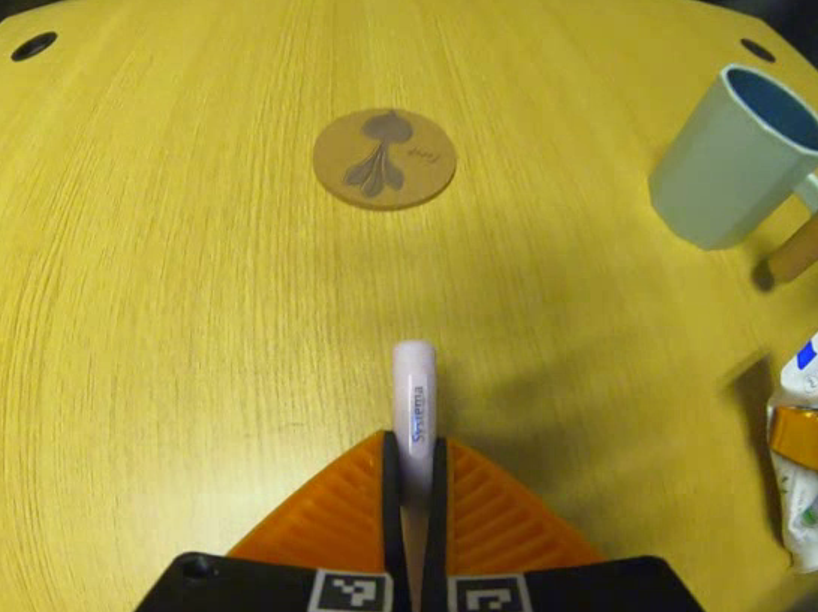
**A hand reaching in from which edge of the photo is more likely to knock the cup, right or left?**
Right.

**To reach the cup from the image centre, should the gripper move away from or towards the image's left edge?**
Away from.

